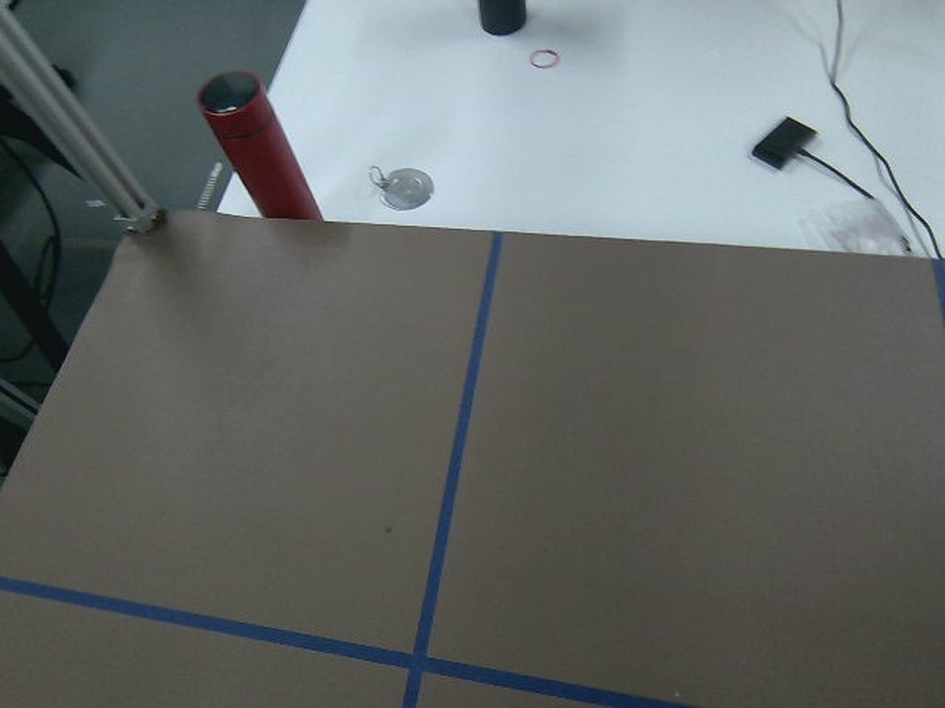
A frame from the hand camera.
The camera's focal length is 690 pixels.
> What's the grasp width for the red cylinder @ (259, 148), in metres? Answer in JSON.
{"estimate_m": 0.059}
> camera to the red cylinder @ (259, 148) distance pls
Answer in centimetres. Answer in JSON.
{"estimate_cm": 66.3}
